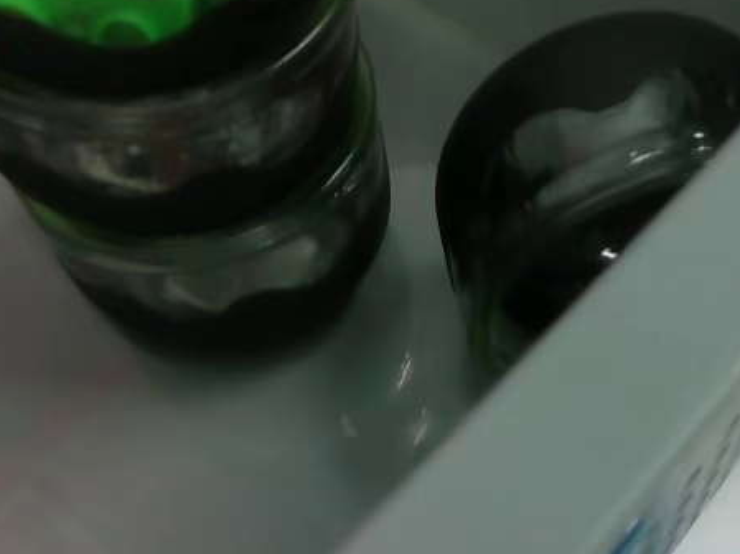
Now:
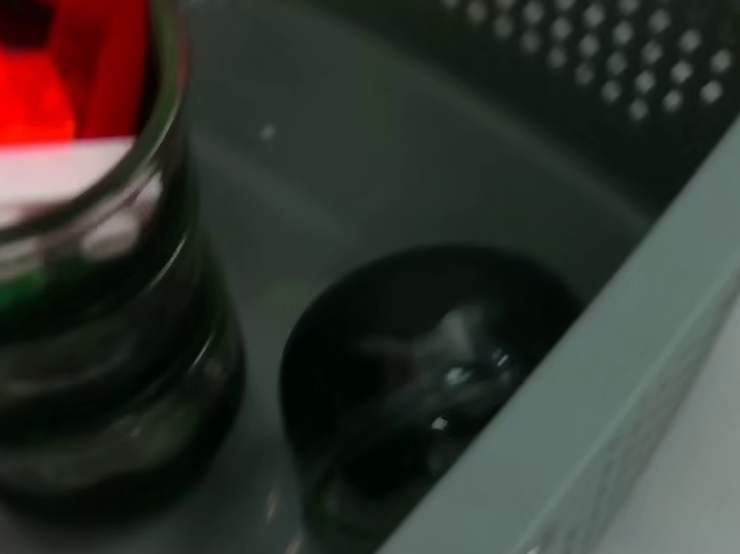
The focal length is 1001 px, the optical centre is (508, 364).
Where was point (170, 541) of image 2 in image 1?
[311, 383]
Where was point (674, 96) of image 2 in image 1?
out of view
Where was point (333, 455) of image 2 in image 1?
[503, 261]
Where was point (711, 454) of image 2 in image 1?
out of view
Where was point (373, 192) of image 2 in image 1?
[512, 20]
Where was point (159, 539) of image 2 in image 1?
[298, 381]
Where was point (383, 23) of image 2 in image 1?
out of view
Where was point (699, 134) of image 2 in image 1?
out of view
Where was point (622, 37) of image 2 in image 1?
out of view
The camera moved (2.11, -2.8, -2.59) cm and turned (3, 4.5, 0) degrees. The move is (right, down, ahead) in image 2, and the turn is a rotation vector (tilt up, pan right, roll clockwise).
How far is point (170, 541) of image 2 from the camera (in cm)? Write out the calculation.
In image 1: (311, 383)
Lens distortion: small
Corrected for the turn = (311, 383) rotated by (-3, -4.5, 0) degrees = (227, 436)
Shift in y = 436 - 541 = -105 px
Pixels from centre = 436 - 364 = 72 px
Depth = (focal length * move down - pixels from centre * move ahead) / shift = (1001 * (-2.8) - 72 * (-2.59)) / (-105) = (-2802.8 - (-186.48)) / (-105) = -2616.32 / (-105) = 24.9 cm
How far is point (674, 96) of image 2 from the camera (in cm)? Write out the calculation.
In image 1: out of view, so can't triangulate
Depth by eye: about 28.2 cm
